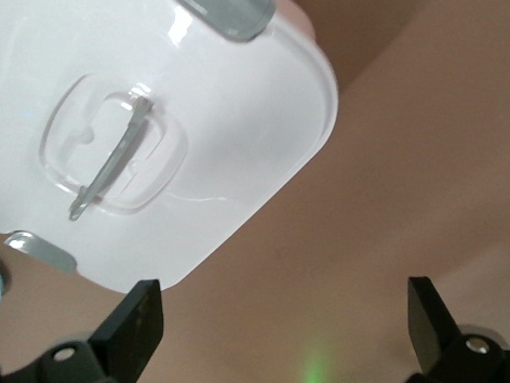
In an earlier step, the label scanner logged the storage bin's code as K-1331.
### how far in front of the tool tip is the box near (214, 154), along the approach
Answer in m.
about 0.161m

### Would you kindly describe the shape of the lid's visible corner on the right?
The corner is smoothly rounded.

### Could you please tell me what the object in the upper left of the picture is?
It looks like a plastic container with a white lid and grey clips.

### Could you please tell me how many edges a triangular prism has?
A triangular prism has nine edges.

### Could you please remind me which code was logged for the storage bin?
The code logged for the storage bin was K-1331.

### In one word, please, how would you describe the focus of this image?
Soft

